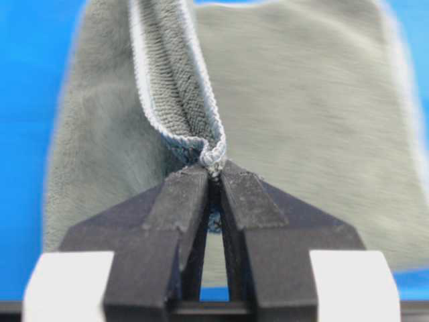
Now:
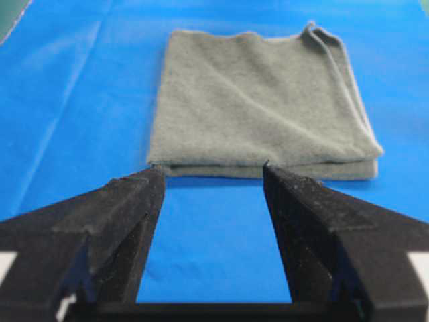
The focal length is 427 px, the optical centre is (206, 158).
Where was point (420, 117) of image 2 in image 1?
out of view
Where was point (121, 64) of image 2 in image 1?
[25, 27]
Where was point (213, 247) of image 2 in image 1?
out of view
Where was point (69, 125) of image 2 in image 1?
out of view
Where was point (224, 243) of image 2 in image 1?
out of view
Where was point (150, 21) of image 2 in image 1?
out of view
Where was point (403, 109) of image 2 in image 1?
out of view
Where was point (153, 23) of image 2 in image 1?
out of view
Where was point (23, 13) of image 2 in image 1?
out of view
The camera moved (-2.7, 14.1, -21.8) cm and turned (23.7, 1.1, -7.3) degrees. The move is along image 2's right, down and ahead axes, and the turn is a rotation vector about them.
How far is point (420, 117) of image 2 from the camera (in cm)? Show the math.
Same point in image 1: out of view, so can't triangulate
Depth by eye ≈ 48.9 cm
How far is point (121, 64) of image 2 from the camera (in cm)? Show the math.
Same point in image 1: (25, 27)
Lens distortion: small
With the camera's turn undone = (25, 27) rotated by (-23.7, -1.1, 7.3) degrees = (30, 186)
Shift in y = 186 - 64 = 122 px
Pixels from centre = 186 - 158 = 28 px
Depth = (focal length · move down - pixels from centre · move ahead) / shift = (427 · 14.1 - 28 · (-21.8)) / 122 = (6020.7 - (-610.4)) / 122 = 6631.1 / 122 = 54.4 cm
